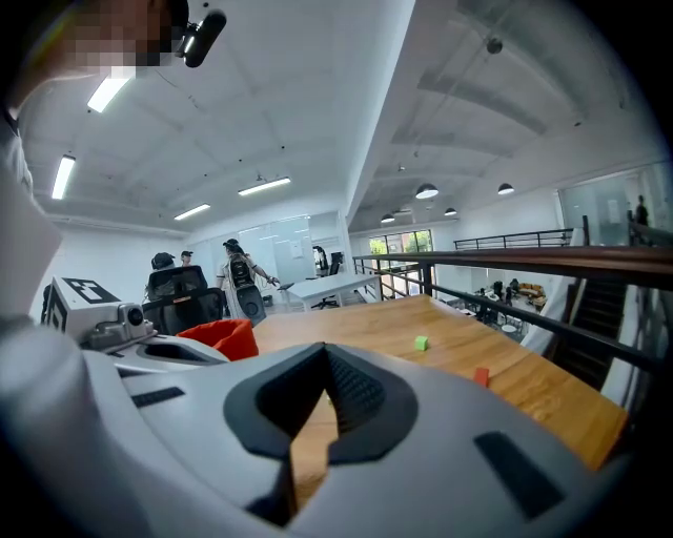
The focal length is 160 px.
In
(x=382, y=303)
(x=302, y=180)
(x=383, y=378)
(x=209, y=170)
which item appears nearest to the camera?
(x=383, y=378)

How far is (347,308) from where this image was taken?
896mm

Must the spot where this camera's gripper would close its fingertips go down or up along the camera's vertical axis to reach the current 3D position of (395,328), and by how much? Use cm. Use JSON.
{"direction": "down", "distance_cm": 17.7}

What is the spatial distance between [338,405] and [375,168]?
7.597 feet

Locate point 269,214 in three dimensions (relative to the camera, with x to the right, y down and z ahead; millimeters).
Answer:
(-1655, -1532, 4237)

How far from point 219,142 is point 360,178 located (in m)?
2.83

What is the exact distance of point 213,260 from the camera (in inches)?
166.85

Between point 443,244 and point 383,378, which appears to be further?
point 443,244

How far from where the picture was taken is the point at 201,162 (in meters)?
2.53

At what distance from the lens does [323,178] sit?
4.13 meters

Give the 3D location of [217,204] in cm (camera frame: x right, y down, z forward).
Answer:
(-343.5, -200.0, 414.7)

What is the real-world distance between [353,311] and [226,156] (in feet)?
13.13

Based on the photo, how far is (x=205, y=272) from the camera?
13.907 ft

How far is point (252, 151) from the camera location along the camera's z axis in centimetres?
279.8

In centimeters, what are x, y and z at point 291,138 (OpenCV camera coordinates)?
(-74.5, -269.2, 268.6)

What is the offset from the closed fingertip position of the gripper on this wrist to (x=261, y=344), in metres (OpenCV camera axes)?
(-0.277, 0.269, 0.506)

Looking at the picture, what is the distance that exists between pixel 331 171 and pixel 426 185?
2541 millimetres

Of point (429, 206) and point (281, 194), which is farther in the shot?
point (429, 206)

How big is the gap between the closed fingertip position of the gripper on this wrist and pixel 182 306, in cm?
98.7

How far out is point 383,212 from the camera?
5642 millimetres

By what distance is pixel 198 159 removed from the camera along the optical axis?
7.904 feet

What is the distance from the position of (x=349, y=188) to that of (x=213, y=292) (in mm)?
3159

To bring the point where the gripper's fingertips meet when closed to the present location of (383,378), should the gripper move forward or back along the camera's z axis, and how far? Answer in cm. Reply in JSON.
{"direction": "back", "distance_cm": 4.5}

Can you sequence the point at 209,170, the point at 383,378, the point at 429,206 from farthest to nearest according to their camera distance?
the point at 429,206, the point at 209,170, the point at 383,378

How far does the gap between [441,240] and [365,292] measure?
4161 mm

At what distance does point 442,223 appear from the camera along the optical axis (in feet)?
17.03

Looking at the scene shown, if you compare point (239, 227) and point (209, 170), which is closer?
point (209, 170)
